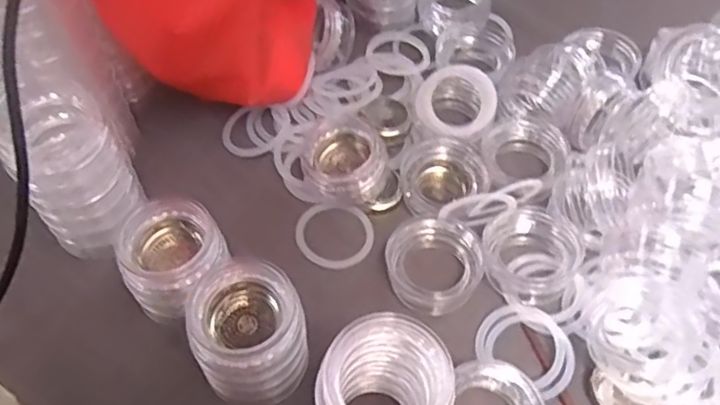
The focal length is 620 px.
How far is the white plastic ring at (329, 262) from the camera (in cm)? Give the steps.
Endpoints: (294, 236), (374, 236)
Real size ≈ 6.2 cm
Apparent size = 374 − 294 = 80 px
Depth = focal length × real size / apparent size = 620 × 6.2 / 80 = 48.0 cm
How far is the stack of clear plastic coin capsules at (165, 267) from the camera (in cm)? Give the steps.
Endpoints: (204, 206), (133, 297)
Real size ≈ 7.9 cm
Apparent size = √((204 − 133)² + (297 − 206)²) = 115 px
Depth = focal length × real size / apparent size = 620 × 7.9 / 115 = 42.6 cm
